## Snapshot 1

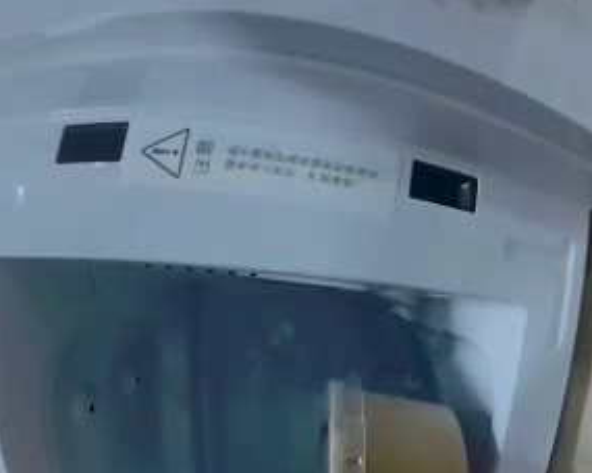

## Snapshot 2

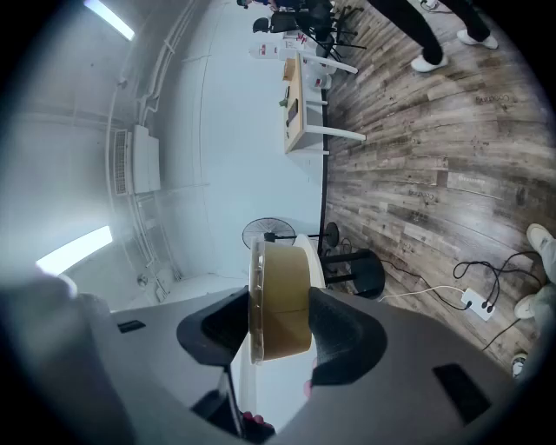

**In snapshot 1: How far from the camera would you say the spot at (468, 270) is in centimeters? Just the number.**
9.7

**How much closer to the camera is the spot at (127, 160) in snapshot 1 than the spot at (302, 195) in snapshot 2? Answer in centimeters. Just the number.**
211.0

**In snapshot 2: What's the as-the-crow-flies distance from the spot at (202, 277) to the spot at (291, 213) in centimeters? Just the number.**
221.5

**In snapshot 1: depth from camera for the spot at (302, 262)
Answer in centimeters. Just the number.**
9.7

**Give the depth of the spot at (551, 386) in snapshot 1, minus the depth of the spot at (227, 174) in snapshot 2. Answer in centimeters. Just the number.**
-192.2

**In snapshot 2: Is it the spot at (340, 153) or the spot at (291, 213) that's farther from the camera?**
spot at (291, 213)

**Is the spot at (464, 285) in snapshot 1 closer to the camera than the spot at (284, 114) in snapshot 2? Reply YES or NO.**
YES

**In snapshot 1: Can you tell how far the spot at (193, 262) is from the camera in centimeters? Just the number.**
9.9

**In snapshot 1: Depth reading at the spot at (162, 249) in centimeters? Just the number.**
9.9

